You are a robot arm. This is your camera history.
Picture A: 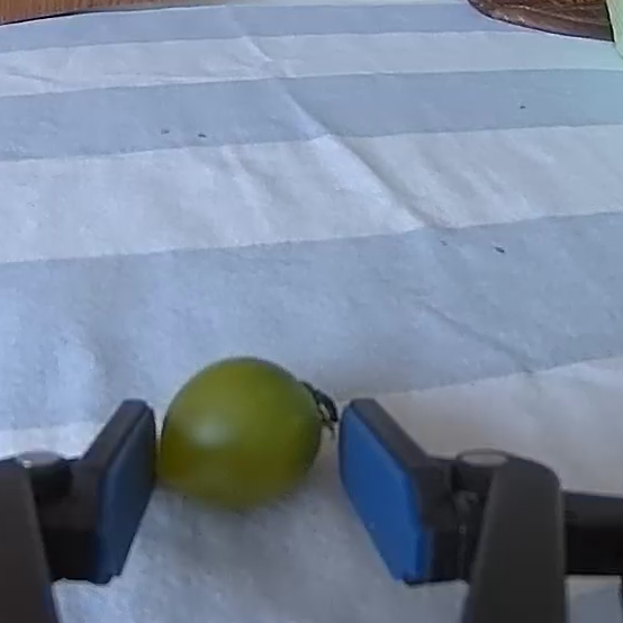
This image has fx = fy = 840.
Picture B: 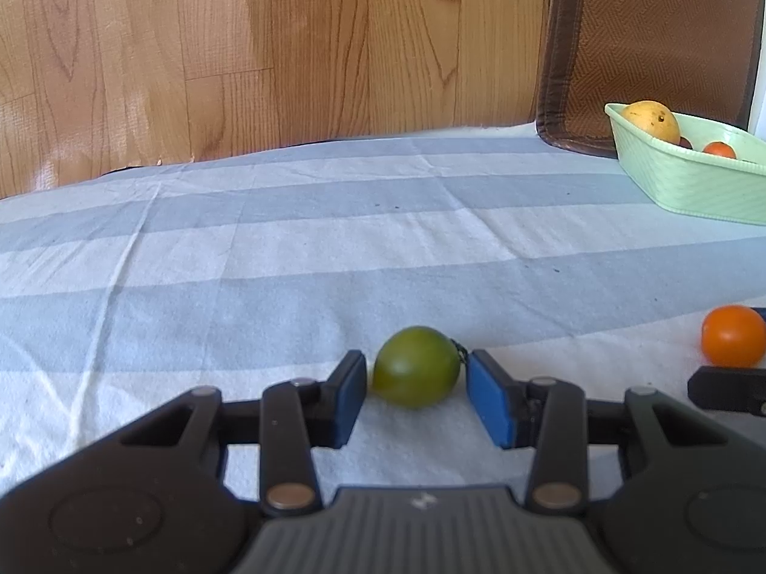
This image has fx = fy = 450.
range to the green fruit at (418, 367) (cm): 14.8
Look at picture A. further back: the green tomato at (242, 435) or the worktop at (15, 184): worktop
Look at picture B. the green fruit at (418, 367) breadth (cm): 3.0
